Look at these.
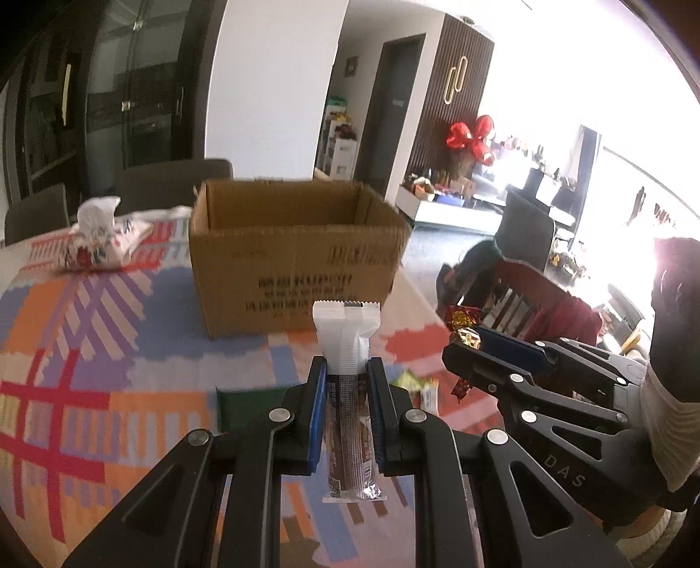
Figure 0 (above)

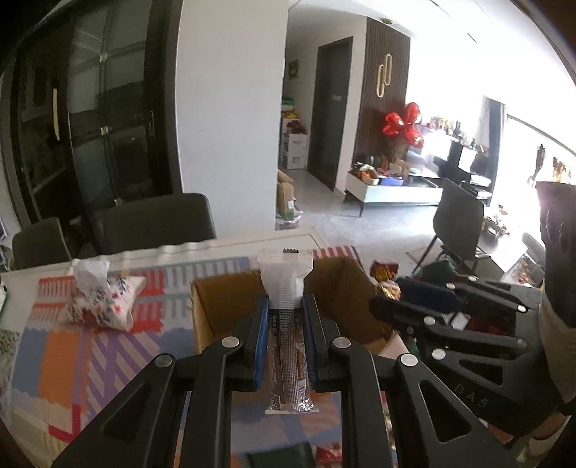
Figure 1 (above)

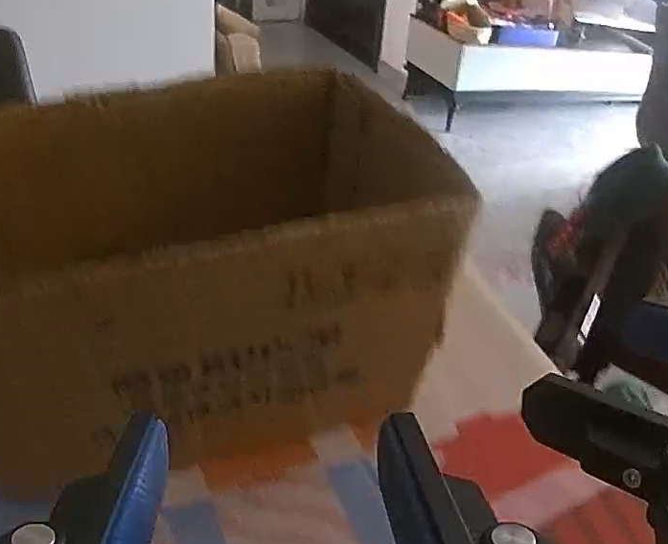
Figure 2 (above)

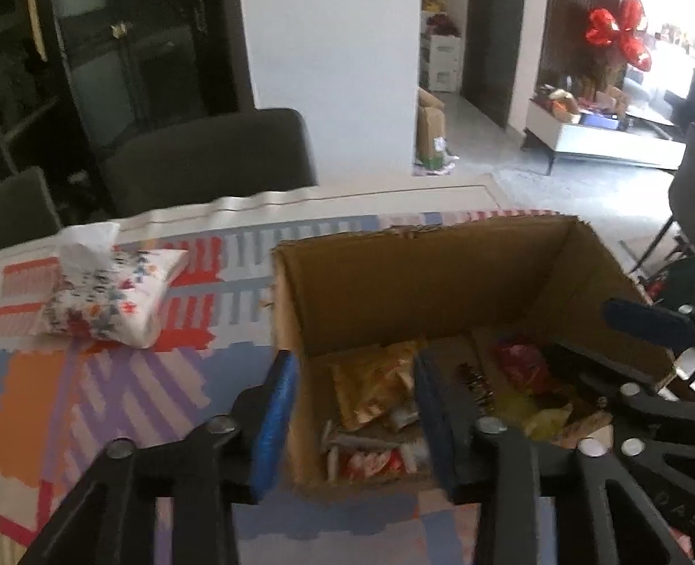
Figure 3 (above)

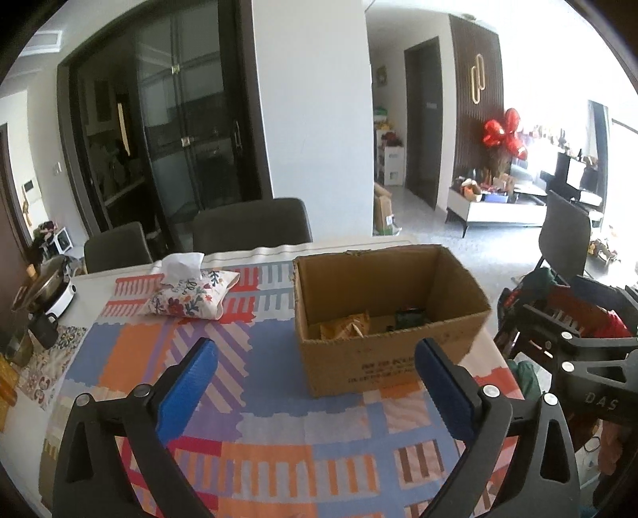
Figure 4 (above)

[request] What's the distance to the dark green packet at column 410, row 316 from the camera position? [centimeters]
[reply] Looking through the camera, the dark green packet at column 410, row 316 is about 36 cm away.
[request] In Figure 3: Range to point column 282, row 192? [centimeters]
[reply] The estimated depth of point column 282, row 192 from the camera is 56 cm.
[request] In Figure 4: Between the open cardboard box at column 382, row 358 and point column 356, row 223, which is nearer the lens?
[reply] Out of point column 356, row 223 and the open cardboard box at column 382, row 358, closest to the camera is the open cardboard box at column 382, row 358.
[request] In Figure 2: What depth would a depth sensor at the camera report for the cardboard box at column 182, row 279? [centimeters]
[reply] Relative to the camera, the cardboard box at column 182, row 279 sits at a depth of 20 cm.
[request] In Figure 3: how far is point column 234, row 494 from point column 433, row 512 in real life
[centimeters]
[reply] From point column 433, row 512 to point column 234, row 494 it is 23 cm.
